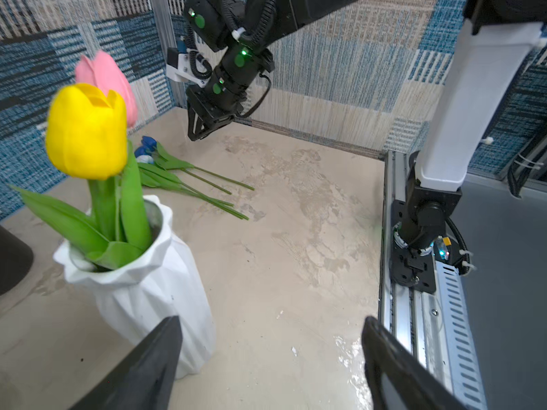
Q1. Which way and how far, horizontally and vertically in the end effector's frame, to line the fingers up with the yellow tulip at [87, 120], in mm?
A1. To line the gripper up with the yellow tulip at [87, 120] in its own frame, it should move 83 mm to the left and 70 mm up.

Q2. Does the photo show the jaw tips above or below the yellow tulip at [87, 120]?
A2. The jaw tips appear below the yellow tulip at [87, 120] in the photo.

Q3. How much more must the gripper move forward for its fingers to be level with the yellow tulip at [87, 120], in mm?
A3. 51 mm forward.

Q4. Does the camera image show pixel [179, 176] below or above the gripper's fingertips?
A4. Pixel [179, 176] appears above the gripper's fingertips in the camera image.

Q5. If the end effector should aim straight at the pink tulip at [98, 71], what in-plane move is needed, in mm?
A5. You'd go 101 mm to the left and 89 mm up.

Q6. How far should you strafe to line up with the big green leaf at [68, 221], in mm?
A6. About 117 mm to the left, I think.

